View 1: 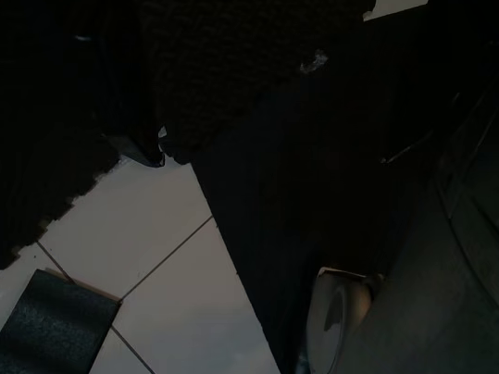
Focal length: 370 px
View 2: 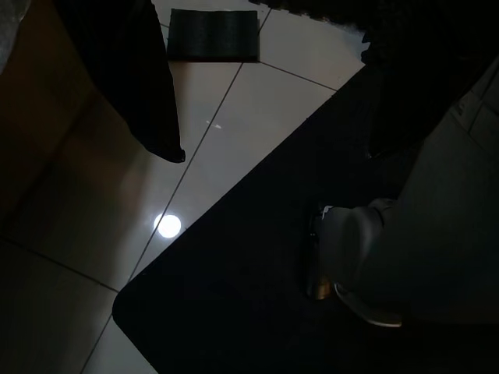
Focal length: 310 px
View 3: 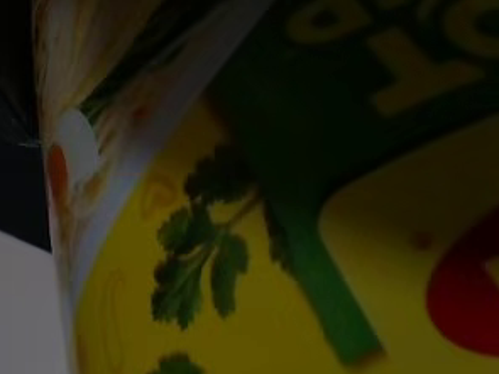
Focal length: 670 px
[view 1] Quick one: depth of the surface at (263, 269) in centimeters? 60.9
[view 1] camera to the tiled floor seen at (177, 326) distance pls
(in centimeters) 55.9
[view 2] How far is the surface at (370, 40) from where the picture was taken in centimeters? 77.7
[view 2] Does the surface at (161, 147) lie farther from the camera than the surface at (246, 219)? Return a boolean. False
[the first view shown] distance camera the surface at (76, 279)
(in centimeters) 56.8
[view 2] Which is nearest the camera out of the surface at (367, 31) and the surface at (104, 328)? surface at (104, 328)
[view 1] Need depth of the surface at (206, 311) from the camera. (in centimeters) 57.3
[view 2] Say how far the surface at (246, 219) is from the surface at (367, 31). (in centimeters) 57.8
